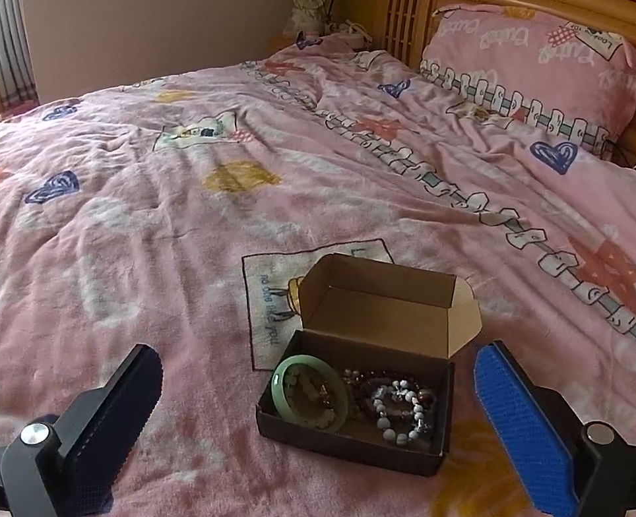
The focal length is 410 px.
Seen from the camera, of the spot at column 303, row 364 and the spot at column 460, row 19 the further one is the spot at column 460, row 19.
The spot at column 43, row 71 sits 141.1 cm from the camera.
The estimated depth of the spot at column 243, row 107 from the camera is 92.3 cm.
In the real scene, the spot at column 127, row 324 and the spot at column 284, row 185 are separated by 34.1 cm, point to point.
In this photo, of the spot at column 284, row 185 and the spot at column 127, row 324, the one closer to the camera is the spot at column 127, row 324.
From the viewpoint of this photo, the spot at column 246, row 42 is 175.7 cm away.
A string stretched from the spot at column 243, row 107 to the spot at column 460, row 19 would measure 71.4 cm.
